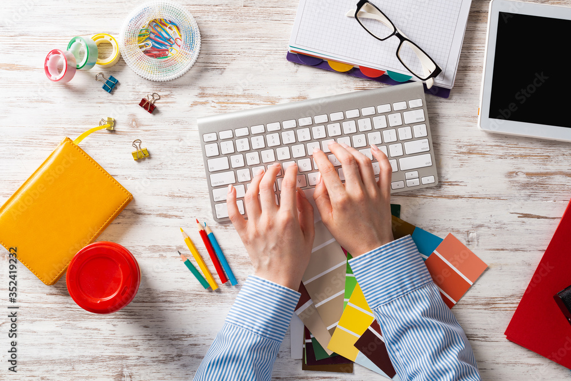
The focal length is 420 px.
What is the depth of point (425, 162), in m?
0.517
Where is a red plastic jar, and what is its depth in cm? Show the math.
Position in the image: (103, 277)
Edges: (67, 290), (138, 264)
Span in pixels = √((138 − 67)² + (290 − 264)²) = 76 px
True span ≈ 8.6 cm
Distance from the camera = focal length × true span ÷ span in pixels = 420 × 8.6 ÷ 76 = 47.5 cm
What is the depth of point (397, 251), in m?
0.504
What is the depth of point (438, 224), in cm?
54.0
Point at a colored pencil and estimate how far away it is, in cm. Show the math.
Position in the image: (212, 253)
Edges: (196, 219), (224, 283)
Span in pixels = √((224 − 196)² + (283 − 219)²) = 70 px
True span ≈ 8.8 cm
Distance from the camera = focal length × true span ÷ span in pixels = 420 × 8.8 ÷ 70 = 52.8 cm
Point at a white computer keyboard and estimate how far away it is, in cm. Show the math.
Position in the image: (316, 130)
Edges: (203, 154), (429, 127)
Span in pixels = √((429 − 203)² + (154 − 127)²) = 228 px
True span ≈ 27.7 cm
Distance from the camera = focal length × true span ÷ span in pixels = 420 × 27.7 ÷ 228 = 51.0 cm
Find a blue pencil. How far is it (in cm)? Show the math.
Position in the image: (220, 256)
Edges: (204, 222), (235, 285)
Span in pixels = √((235 − 204)² + (285 − 222)²) = 70 px
True span ≈ 8.8 cm
Distance from the camera = focal length × true span ÷ span in pixels = 420 × 8.8 ÷ 70 = 52.8 cm
